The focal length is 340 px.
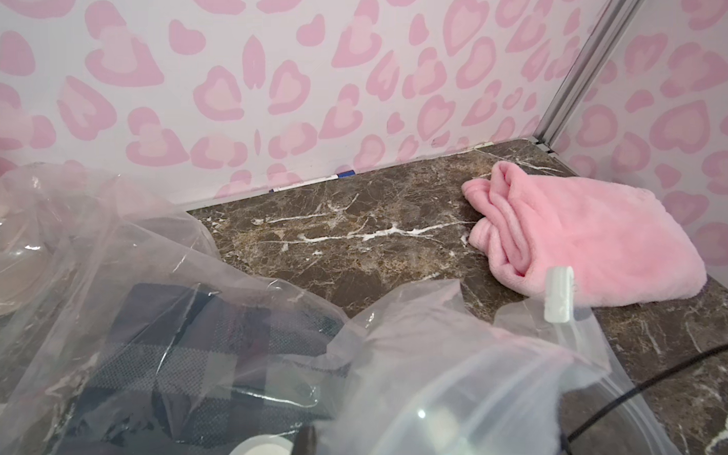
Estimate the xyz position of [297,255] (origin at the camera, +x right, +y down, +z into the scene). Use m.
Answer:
(-0.086, 0.034, 0.424)

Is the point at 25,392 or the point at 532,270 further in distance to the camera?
the point at 532,270

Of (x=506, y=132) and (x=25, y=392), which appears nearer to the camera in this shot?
(x=25, y=392)

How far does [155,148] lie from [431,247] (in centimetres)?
37.6

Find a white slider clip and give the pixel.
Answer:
(559, 296)

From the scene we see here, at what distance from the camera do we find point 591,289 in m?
0.43

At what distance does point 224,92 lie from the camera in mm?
413

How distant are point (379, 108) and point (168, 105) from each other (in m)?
0.30

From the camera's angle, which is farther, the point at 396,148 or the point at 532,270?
the point at 396,148

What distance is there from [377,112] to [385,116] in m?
0.02

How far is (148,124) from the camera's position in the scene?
387mm

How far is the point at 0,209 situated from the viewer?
0.27 m

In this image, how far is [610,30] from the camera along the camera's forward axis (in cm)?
65.6

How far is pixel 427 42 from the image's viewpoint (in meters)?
0.52

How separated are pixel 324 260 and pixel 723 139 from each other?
24.16 inches

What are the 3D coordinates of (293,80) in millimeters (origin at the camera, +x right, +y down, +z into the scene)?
(-94, -177, 449)

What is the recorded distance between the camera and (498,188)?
20.50 inches

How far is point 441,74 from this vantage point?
56.6 cm
